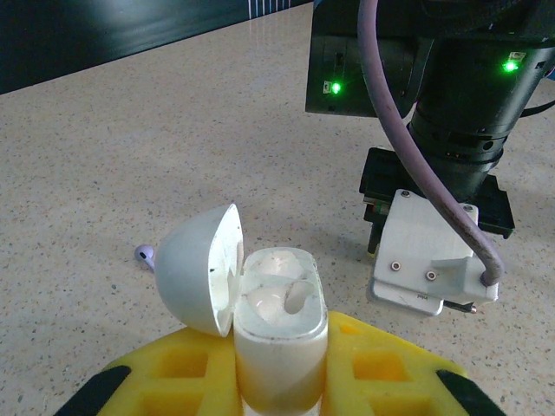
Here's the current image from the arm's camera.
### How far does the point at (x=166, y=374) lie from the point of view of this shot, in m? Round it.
0.06 meters

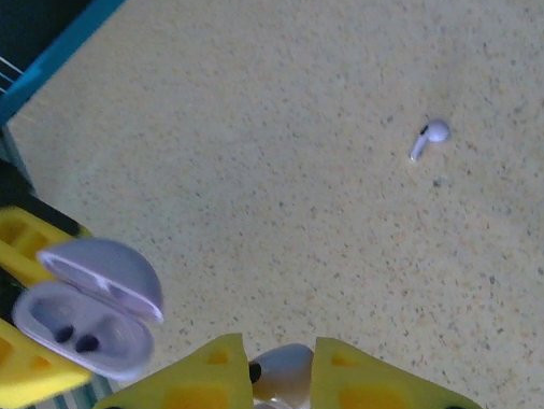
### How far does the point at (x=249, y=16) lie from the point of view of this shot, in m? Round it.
0.43 meters

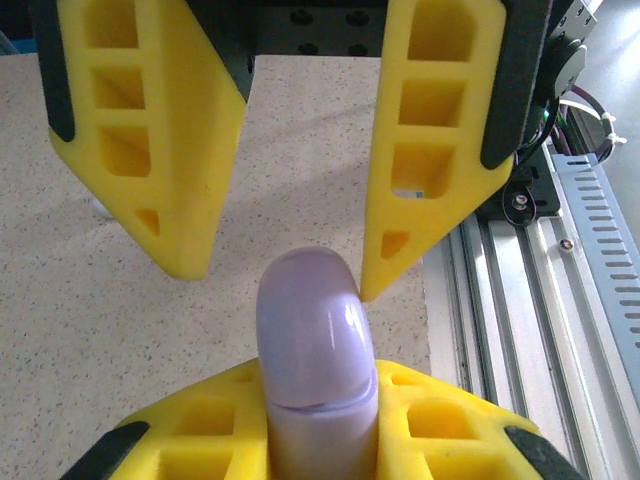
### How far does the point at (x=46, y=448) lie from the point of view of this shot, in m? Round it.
0.30 meters

